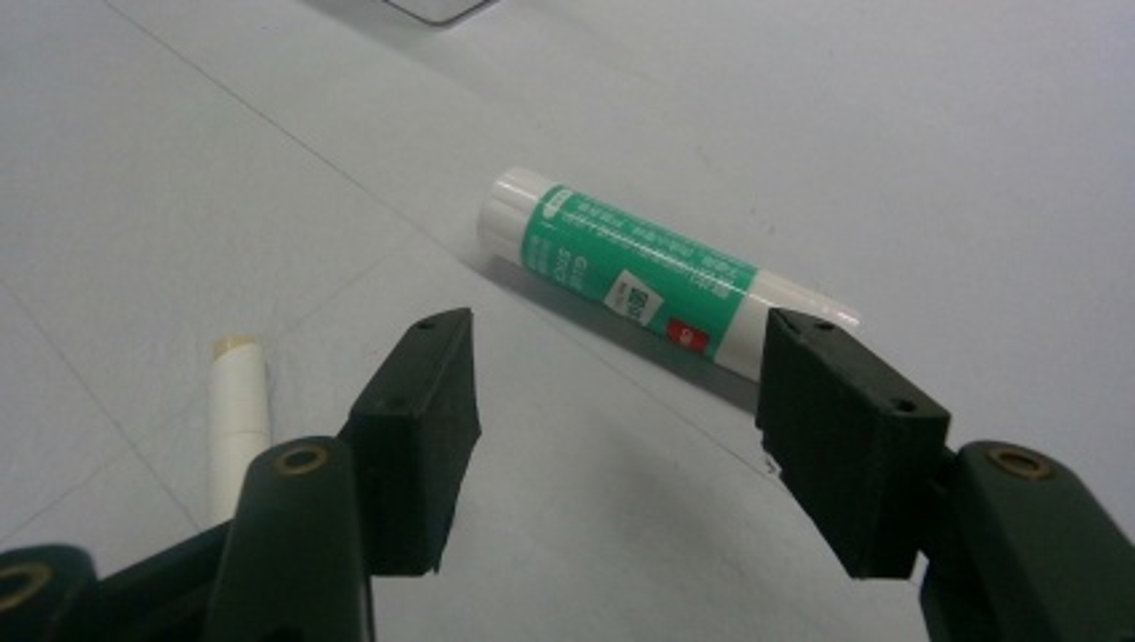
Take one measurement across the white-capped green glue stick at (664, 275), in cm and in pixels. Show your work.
Actual size ≈ 2.4 cm
Edges: (642, 324), (682, 236)
Size in pixels = √((682 - 642)² + (324 - 236)²) = 97 px
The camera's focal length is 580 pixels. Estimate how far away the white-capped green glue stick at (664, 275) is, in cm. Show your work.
Depth = focal length · actual size / size in pixels = 580 · 2.4 / 97 = 14.4 cm
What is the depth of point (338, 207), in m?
0.184
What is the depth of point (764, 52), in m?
0.233
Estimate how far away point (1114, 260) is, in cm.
17.4
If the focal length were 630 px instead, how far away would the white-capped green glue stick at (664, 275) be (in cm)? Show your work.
Depth = focal length · actual size / size in pixels = 630 · 2.4 / 97 = 15.6 cm
